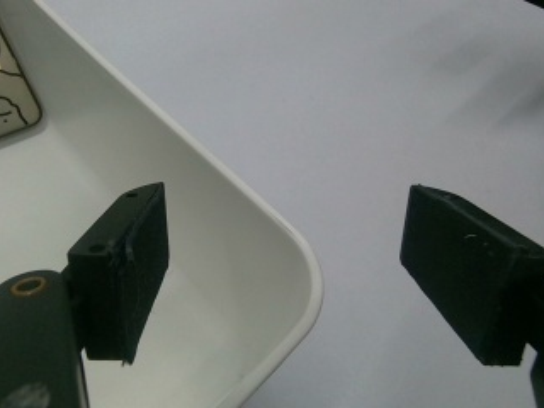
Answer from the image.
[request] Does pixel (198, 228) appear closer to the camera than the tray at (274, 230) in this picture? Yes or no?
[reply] no
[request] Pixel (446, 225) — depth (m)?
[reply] ~0.088 meters
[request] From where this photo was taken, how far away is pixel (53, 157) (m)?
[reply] ~0.215 meters
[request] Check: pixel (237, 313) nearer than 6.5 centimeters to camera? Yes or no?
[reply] no
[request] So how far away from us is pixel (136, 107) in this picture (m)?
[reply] ~0.132 meters
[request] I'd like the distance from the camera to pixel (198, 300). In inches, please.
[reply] ~7.2 inches
